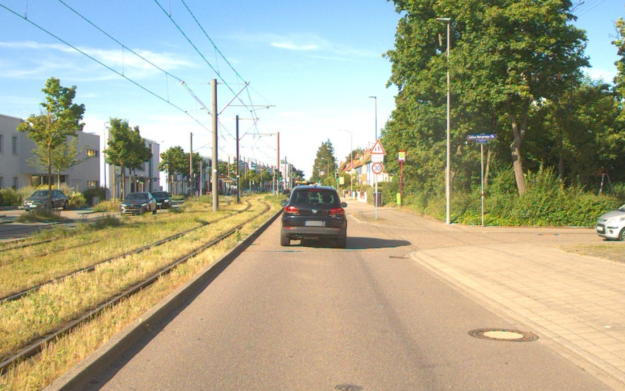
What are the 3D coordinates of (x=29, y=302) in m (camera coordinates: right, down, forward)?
(-3.73, 1.34, 9.67)

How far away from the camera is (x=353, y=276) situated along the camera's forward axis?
13.6 metres

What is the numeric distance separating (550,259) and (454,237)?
33.1 ft

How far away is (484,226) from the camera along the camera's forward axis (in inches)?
1201

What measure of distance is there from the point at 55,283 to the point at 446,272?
717 centimetres

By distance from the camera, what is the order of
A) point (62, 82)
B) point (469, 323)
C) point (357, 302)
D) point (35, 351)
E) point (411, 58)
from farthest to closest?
point (62, 82), point (411, 58), point (357, 302), point (469, 323), point (35, 351)

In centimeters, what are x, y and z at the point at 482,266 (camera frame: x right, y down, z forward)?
(345, 137, 1456)

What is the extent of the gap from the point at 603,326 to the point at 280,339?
376 centimetres

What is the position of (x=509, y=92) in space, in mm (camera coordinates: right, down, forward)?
(8206, -4073, 29803)

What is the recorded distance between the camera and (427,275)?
45.9ft

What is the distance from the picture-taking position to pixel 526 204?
30739 millimetres

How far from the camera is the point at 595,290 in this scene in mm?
10550

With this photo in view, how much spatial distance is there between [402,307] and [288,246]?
396 inches

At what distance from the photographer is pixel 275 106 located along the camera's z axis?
41.0 meters

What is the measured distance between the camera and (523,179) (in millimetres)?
31693

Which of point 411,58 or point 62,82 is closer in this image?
point 411,58

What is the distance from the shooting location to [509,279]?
12.4 meters

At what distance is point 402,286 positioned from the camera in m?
12.1

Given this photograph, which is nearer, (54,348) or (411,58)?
(54,348)

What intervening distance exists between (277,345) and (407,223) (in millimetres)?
25235

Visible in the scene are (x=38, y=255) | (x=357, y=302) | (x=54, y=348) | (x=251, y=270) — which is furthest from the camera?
(x=38, y=255)

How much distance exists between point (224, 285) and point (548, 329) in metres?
5.36
